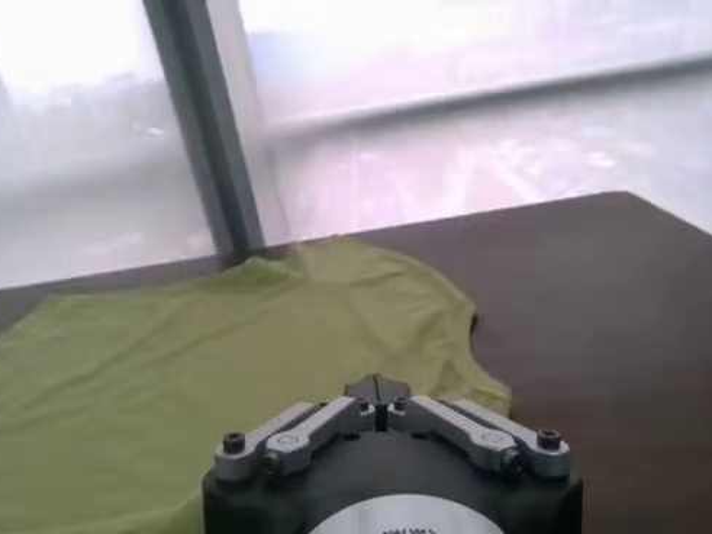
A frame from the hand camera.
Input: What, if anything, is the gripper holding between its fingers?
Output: The gripper does not appear to be holding anything between its fingers.
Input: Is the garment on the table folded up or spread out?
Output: Spread out
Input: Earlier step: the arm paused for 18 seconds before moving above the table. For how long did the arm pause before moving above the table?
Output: 18 seconds
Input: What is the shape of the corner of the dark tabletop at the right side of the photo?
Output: Angular, with straight edges
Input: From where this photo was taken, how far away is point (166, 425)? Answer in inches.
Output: 15.5 in
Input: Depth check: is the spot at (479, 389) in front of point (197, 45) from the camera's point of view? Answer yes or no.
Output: yes
